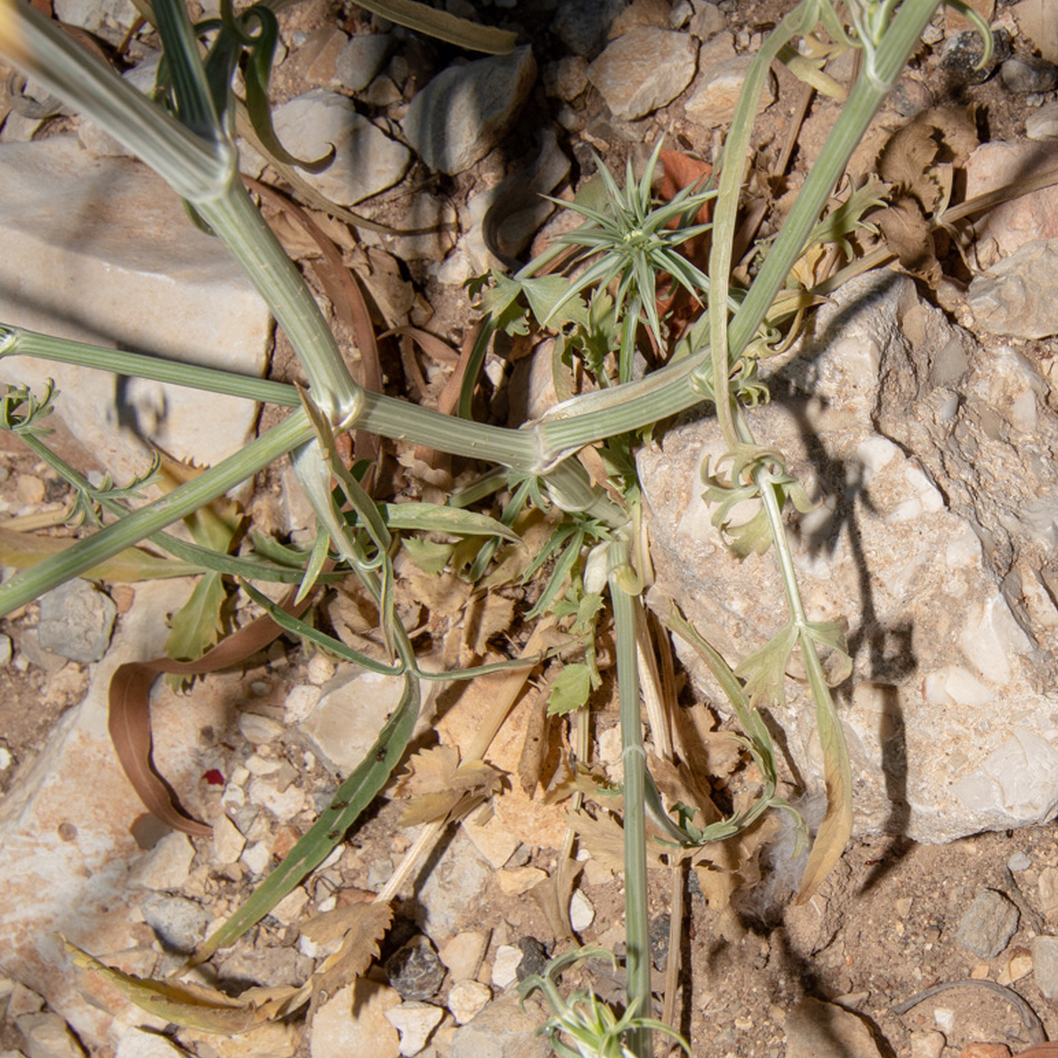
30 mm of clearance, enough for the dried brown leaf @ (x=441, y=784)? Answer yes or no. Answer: yes
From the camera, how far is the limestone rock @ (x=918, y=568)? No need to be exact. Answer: 386 mm
